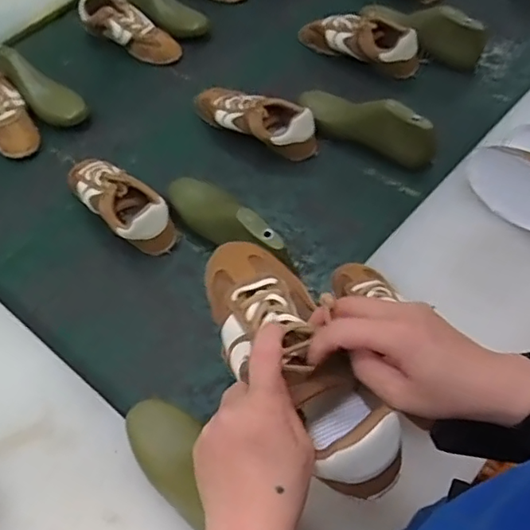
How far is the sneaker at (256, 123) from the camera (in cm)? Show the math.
Opposite edges: (197, 95), (317, 148)
Real span parallel to the image plane ≈ 20.6 cm
Span in the image = sqrt((317 - 197)^2 + (148 - 95)^2) = 131 px
Focal length ≈ 550 px
Depth = focal length * real span / span in the image = 550 * 20.6 / 131 = 86.5 cm
